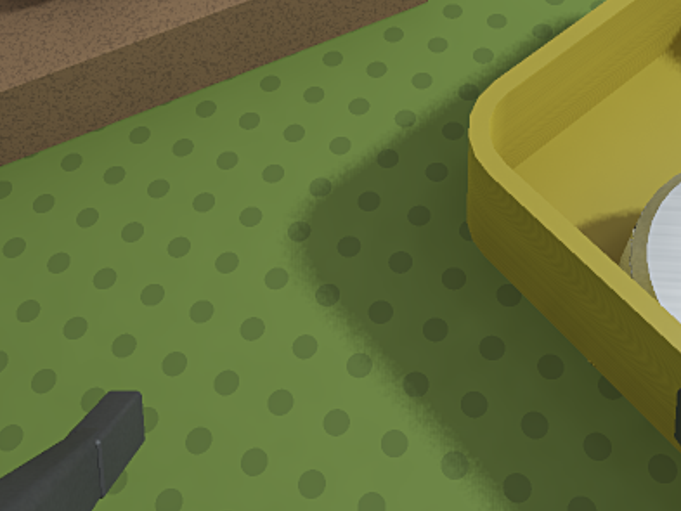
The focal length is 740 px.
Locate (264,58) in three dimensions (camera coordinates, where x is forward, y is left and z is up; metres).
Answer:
(0.319, 0.033, 0.085)

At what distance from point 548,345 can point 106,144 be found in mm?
195

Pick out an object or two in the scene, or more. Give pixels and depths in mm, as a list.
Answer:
- box (130, 32): 289 mm

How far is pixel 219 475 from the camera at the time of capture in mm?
249

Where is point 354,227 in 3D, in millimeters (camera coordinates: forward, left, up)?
(282, -6, 11)

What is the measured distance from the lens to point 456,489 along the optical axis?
23.6 cm

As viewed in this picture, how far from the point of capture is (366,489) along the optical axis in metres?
0.240

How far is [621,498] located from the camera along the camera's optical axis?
22.7 centimetres

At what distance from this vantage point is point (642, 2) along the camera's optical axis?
0.807ft

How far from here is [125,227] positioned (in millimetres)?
296

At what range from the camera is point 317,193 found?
291 millimetres

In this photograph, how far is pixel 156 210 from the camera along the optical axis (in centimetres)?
29.8
